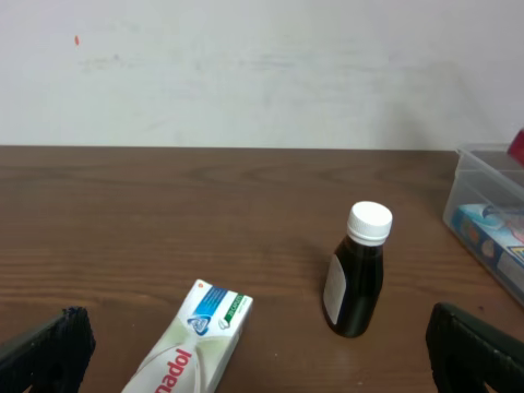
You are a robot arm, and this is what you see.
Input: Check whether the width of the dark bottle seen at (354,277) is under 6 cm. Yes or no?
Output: yes
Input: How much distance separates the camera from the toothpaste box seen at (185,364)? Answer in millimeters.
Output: approx. 234 mm
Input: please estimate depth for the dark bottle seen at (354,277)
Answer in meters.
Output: approx. 0.265 m
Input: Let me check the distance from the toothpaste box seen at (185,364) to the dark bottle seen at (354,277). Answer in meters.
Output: approx. 0.135 m
